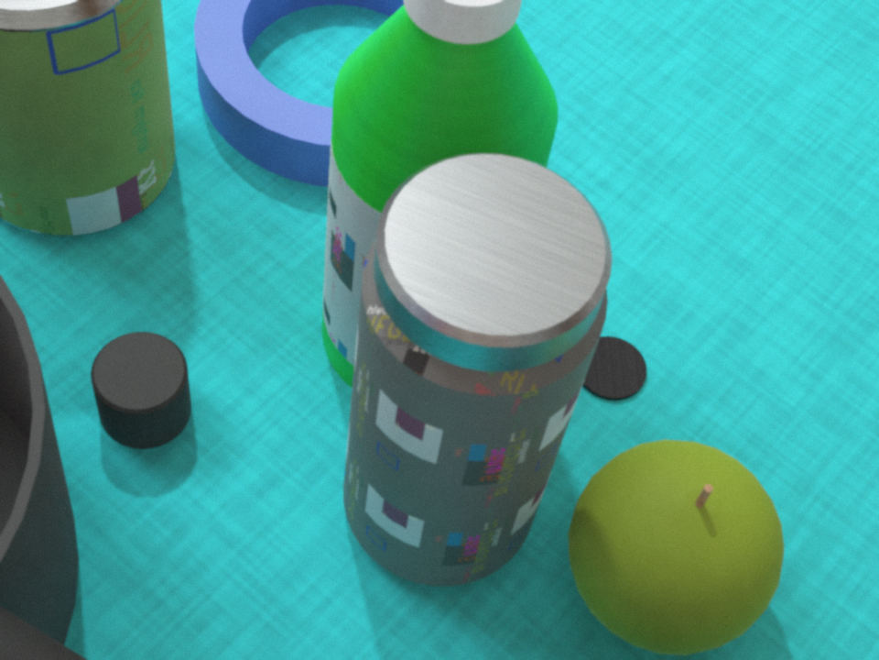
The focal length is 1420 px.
**the cylinder located at (142,390) or the jar located at (469,361) nearer to camera**
the jar

**How much distance separates the camera from the coin located at (615,369)?**
492 millimetres

**Depth of point (468,46) from the viewer?**
357 millimetres

**Given point (441,552) and point (567,168), return the one farther from the camera.**
point (567,168)

